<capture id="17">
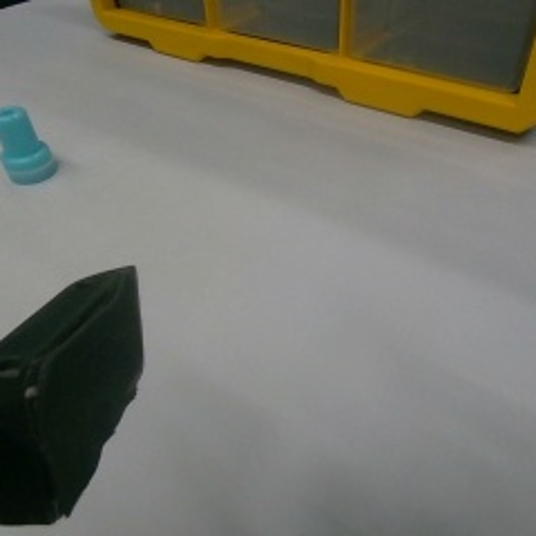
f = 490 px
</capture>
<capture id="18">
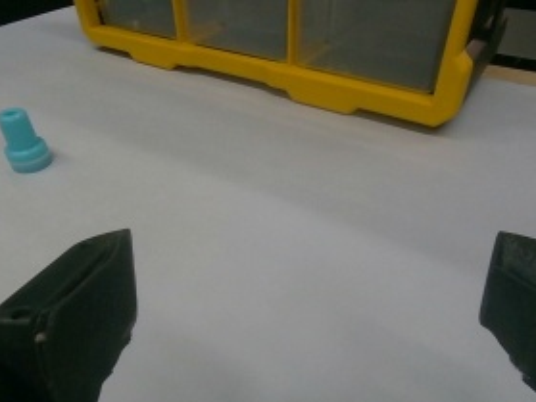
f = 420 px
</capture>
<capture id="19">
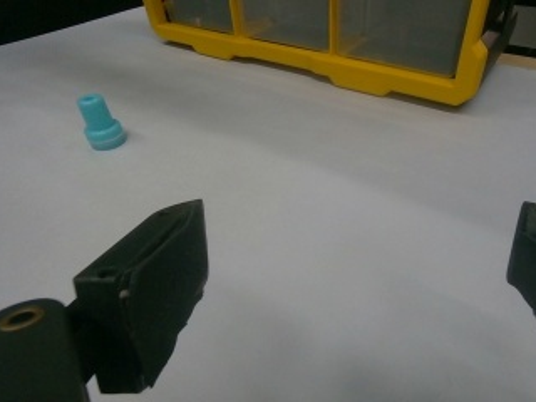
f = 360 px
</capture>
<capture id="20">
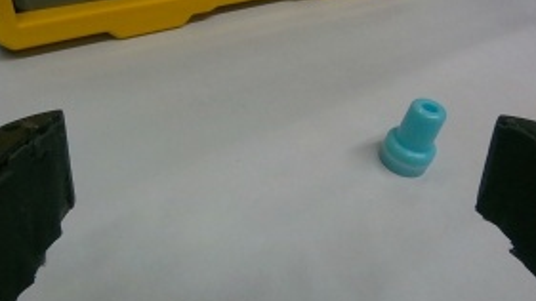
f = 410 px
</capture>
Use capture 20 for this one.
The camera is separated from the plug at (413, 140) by 207 mm.
